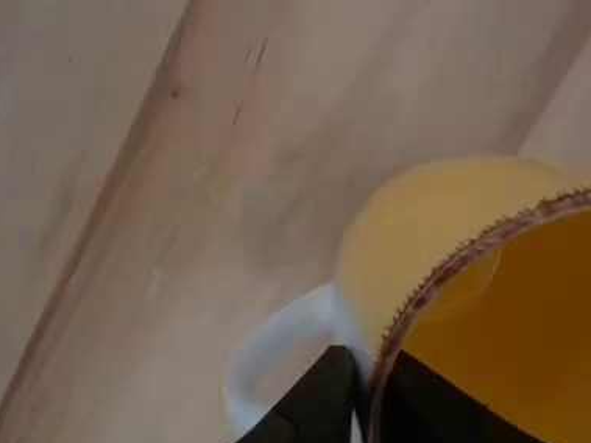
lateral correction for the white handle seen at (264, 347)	Left.
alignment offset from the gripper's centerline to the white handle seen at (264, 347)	Left by 1.3 inches; down by 1.5 inches.
